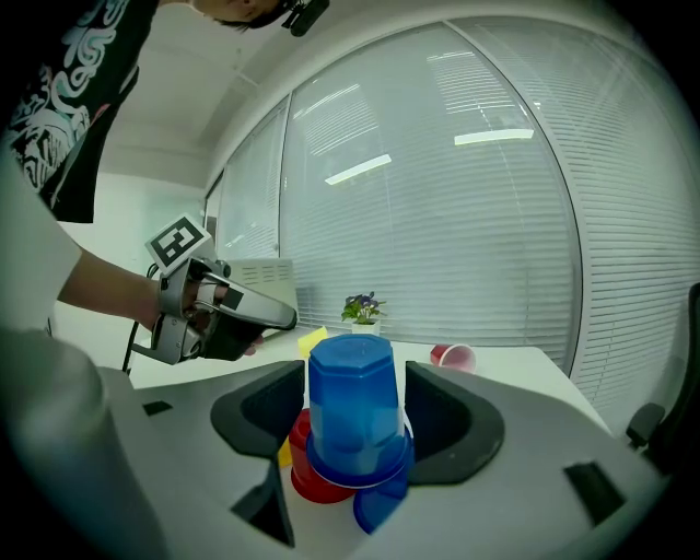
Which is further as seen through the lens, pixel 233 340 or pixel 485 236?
pixel 485 236

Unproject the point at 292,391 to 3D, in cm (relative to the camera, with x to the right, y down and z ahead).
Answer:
(-3.2, 6.0, 7.6)

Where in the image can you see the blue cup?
[352, 410]

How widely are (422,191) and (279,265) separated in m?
0.518

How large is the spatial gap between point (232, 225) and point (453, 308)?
4.972 ft

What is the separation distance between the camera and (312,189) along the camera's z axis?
0.656 meters

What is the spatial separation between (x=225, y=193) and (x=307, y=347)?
5.784 feet

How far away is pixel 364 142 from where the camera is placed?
0.518m

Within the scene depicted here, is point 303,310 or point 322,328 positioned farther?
point 303,310

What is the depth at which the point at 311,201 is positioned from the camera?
2.159 feet

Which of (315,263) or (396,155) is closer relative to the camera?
(396,155)

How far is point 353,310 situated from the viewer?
1.443ft

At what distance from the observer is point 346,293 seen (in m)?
0.581

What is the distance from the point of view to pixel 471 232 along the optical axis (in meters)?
0.367

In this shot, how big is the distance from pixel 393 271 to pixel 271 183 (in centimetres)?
85.5

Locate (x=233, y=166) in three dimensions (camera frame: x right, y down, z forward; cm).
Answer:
(-115.9, -110.2, 123.4)

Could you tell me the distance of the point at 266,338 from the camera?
1.730 ft

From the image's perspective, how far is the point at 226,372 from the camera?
303 mm
